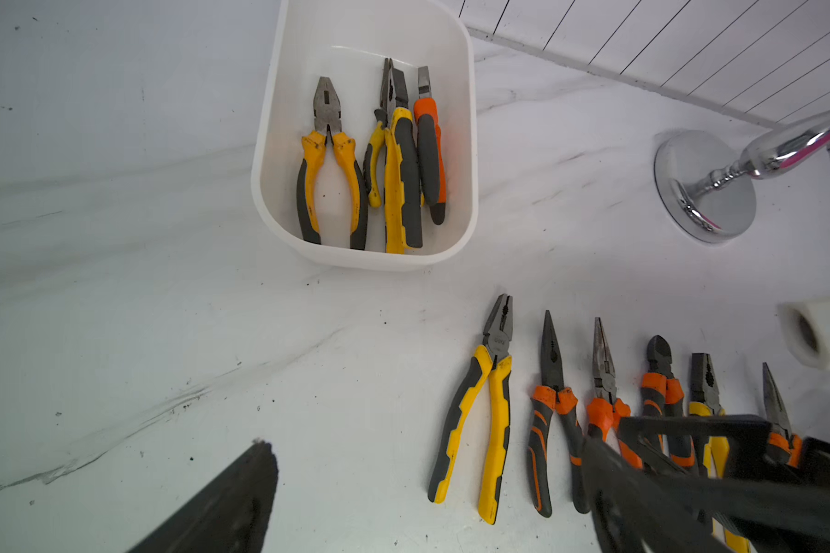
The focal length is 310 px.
The gap between the jaw tips and the white storage box at [335, 39] is about three hundred sixty-two millimetres.
The off-center distance of the yellow-and-black pliers at [492, 360] from the gripper centerline is sixty-five millimetres to the right.
Ignoring sideways offset, the yellow-and-black pliers at [492, 360] are ahead of the fingertips along the approach axis by one hundred fifty-three millimetres.
